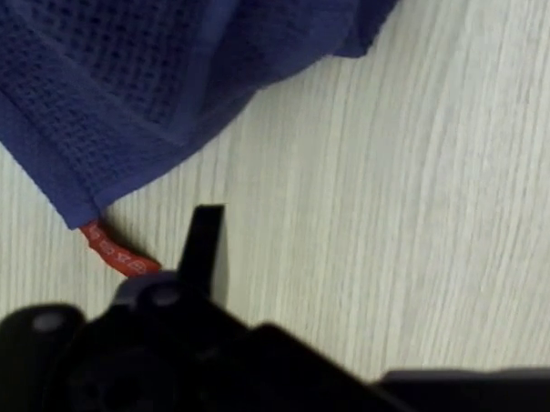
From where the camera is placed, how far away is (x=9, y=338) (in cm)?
10.6

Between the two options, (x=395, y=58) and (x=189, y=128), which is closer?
(x=189, y=128)

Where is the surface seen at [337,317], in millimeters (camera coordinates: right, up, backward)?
(29, -52, -316)

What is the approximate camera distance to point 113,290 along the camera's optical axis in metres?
0.322

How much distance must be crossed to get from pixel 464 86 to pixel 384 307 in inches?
4.24

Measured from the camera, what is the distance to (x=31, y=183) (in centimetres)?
30.4

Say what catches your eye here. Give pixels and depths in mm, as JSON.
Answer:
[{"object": "red tag", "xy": [119, 253], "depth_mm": 303}]

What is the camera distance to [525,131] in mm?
274

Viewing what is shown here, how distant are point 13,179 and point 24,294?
0.059 meters

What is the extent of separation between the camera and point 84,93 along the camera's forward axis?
0.277m

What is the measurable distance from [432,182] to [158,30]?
0.145 meters

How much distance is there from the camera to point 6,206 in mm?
310

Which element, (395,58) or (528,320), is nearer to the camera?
(395,58)

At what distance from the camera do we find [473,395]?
0.095 metres

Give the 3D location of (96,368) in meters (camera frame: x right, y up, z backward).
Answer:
(-0.029, -0.027, -0.112)

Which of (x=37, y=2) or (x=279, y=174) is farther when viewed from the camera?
(x=279, y=174)

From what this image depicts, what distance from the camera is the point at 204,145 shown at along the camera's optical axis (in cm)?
28.7
